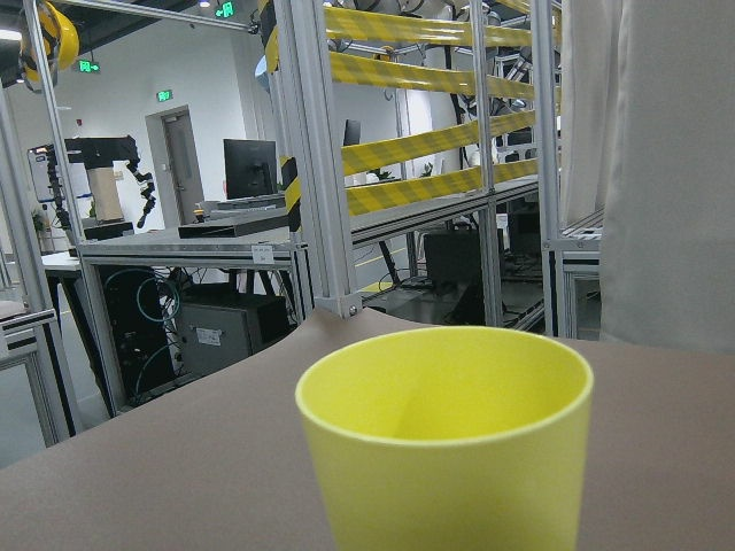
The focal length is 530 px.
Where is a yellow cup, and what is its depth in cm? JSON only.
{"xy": [448, 431], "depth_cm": 17.9}
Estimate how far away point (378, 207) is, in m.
1.632
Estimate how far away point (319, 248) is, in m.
0.486
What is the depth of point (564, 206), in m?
1.126
